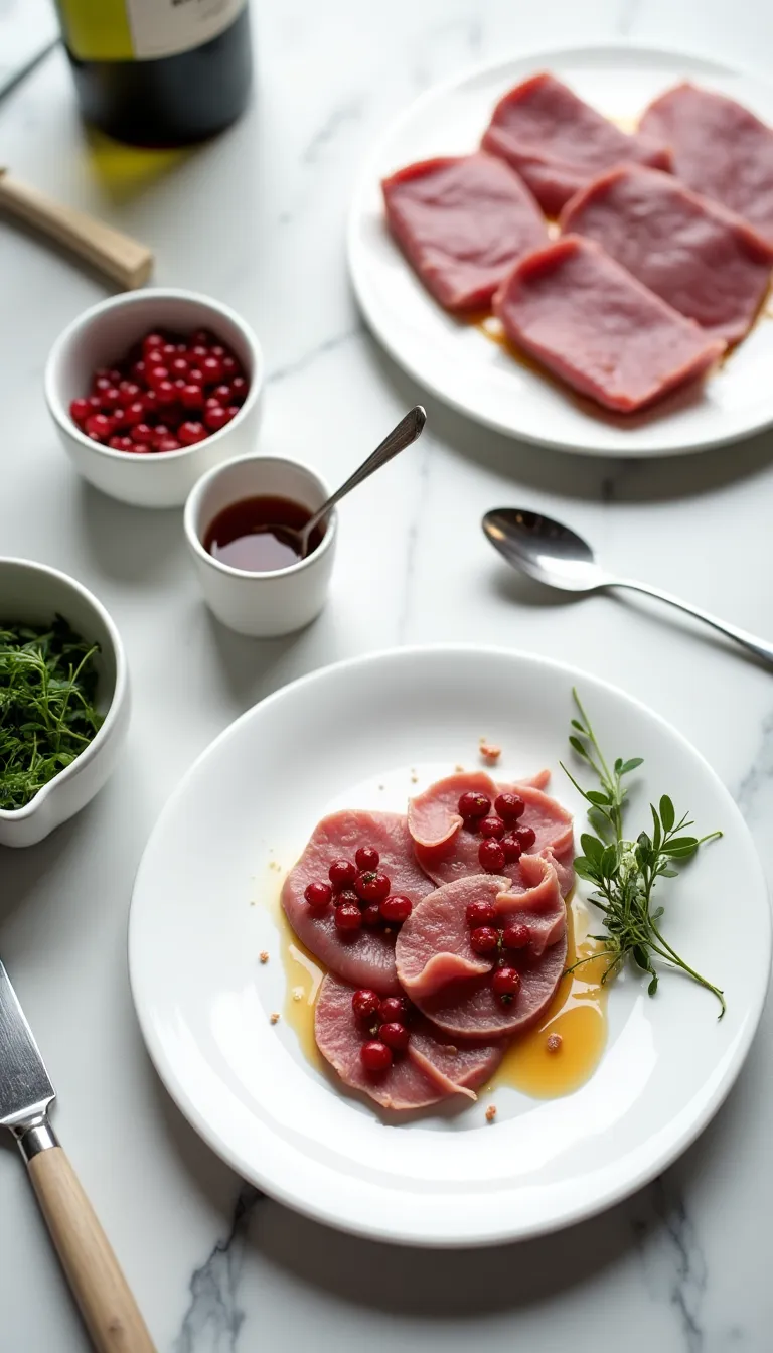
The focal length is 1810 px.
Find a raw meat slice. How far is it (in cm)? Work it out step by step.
Pixel: (600, 325)
Edges: (510, 276), (694, 379)
Size in pixels = √((694 − 510)² + (379 − 276)²) = 211 px
True size ≈ 9.8 cm
Distance from the camera = focal length × true size ÷ size in pixels = 1810 × 9.8 ÷ 211 = 84.1 cm
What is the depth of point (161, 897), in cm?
70.4
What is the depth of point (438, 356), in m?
0.844
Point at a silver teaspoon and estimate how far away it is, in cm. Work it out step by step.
Pixel: (357, 476)
Edges: (289, 544), (424, 412)
Size in pixels = √((424 − 289)² + (544 − 412)²) = 189 px
True size ≈ 7.7 cm
Distance from the camera = focal length × true size ÷ size in pixels = 1810 × 7.7 ÷ 189 = 73.7 cm
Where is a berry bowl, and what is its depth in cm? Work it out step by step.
Pixel: (153, 392)
Edges: (71, 459), (246, 323)
Size in pixels = √((246 − 71)² + (459 − 323)²) = 222 px
True size ≈ 9.8 cm
Distance from the camera = focal length × true size ÷ size in pixels = 1810 × 9.8 ÷ 222 = 79.9 cm
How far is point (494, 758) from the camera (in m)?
0.748
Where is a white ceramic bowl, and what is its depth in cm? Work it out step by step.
Pixel: (113, 345)
Edges: (145, 504), (150, 288)
Size in pixels = √((150 − 145)² + (504 − 288)²) = 216 px
True size ≈ 9.6 cm
Distance from the camera = focal length × true size ÷ size in pixels = 1810 × 9.6 ÷ 216 = 80.4 cm
